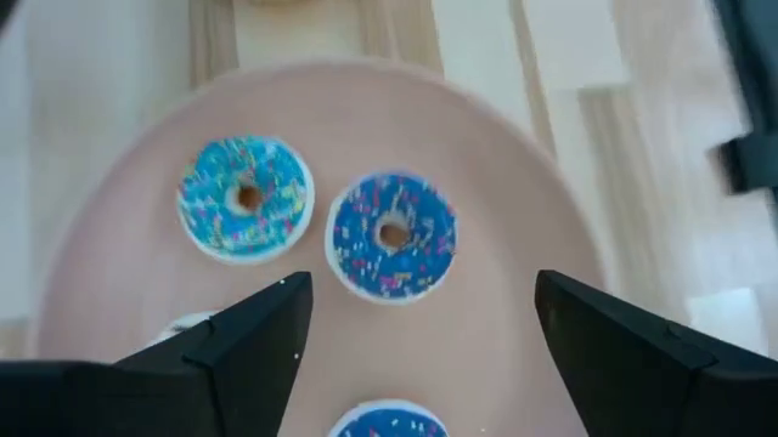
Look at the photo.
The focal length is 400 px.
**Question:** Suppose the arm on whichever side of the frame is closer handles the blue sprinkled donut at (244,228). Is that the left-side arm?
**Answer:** yes

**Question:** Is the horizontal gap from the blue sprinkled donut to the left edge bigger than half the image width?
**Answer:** no

